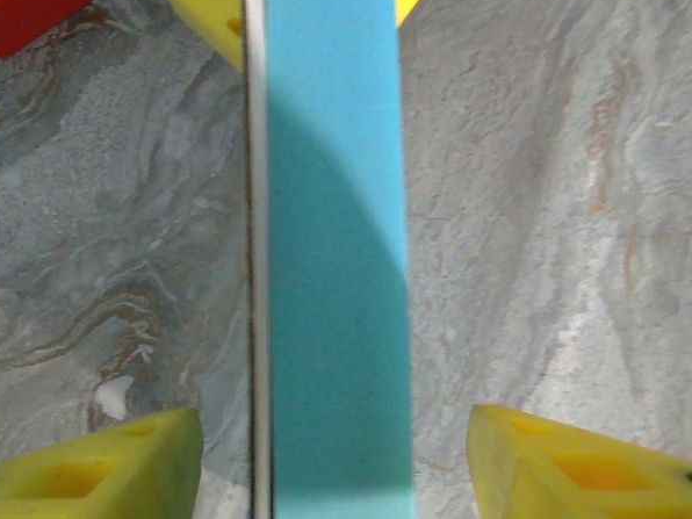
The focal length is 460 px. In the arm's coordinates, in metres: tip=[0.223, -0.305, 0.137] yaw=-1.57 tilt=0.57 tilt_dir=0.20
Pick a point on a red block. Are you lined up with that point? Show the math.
Red block: pixel (1, 16)
Going straight down, the gripper lands at: (364, 366)
Offset right in the picture ≈ -0.175 m
Offset up in the picture ≈ 0.169 m
Picture right, in the arm's axes = (cos(yaw), sin(yaw)) = (cos(-1.57), sin(-1.57)) = (0.001, -1.000)
Picture up, in the arm's axes = (-sin(yaw), cos(yaw)) = (1.000, 0.001)
Move = offset right · picture right + offset up · picture up = -0.175 · (0.001, -1.000) + 0.169 · (1.000, 0.001) = (0.169, 0.175) m
Target = tip + move = (0.223, -0.305) + (0.169, 0.175) = (0.392, -0.130) m
Distance to move = √(0.169² + 0.175²) = 0.243 m
Lined up (within 0.02 m)? 0.243 ≥ 0.02, so no
